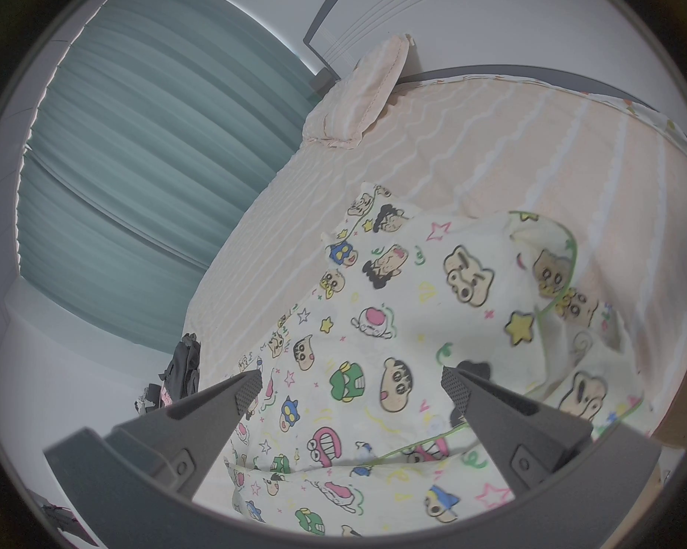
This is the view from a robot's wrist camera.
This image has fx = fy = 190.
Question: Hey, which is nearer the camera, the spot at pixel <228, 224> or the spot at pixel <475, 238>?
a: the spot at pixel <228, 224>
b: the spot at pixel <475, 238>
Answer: b

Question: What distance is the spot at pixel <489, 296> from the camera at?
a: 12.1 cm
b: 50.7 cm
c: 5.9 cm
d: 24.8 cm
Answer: a

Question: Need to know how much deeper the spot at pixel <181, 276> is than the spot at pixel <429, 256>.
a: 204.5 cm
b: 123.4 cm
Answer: b

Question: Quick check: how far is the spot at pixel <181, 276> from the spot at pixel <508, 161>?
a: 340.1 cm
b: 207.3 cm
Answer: b

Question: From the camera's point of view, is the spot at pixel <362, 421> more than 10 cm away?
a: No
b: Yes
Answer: b

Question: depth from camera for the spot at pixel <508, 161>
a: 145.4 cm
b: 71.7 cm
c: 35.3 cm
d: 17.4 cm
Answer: d

